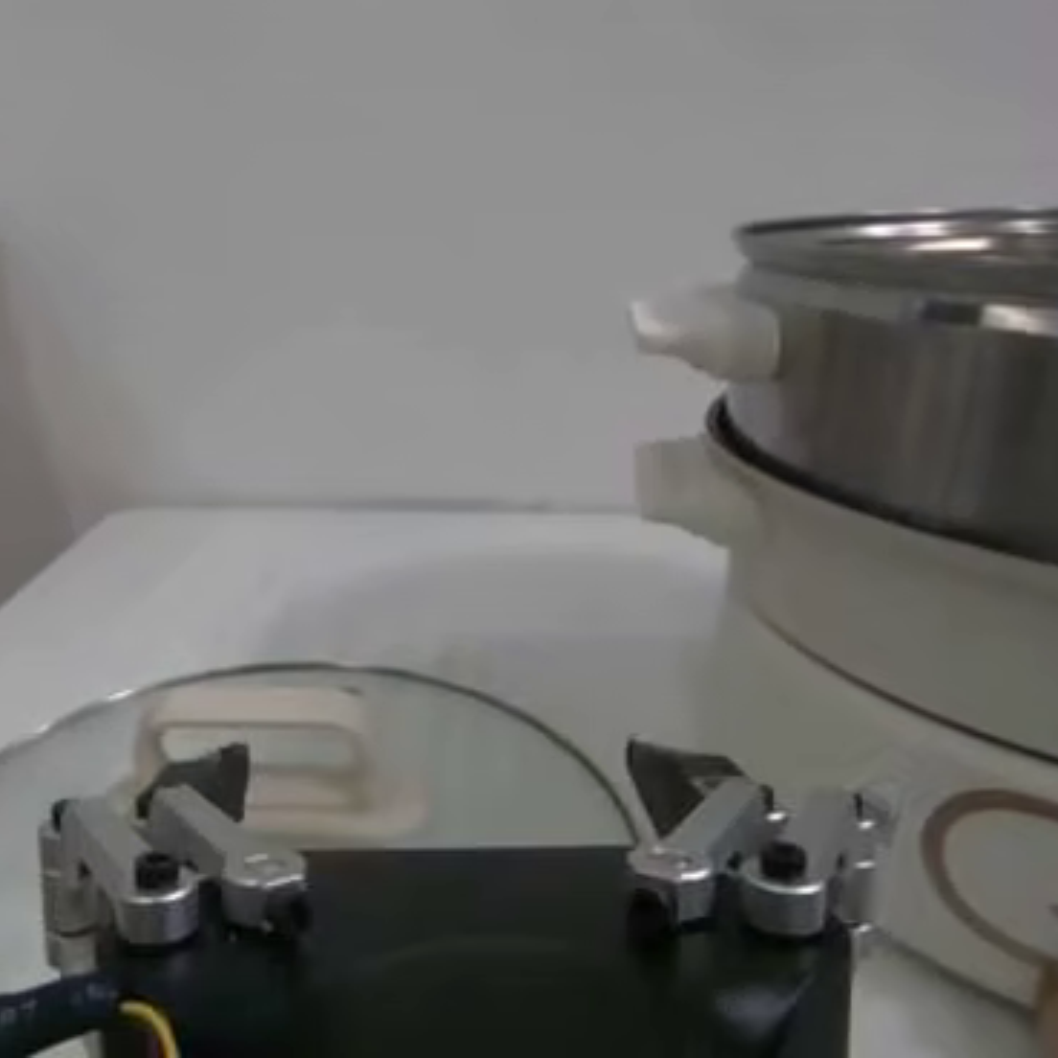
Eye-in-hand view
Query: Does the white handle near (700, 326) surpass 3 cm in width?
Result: yes
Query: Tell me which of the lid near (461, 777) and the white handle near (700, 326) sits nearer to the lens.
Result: the white handle
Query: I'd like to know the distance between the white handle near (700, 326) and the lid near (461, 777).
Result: Estimated: 8.1 in.
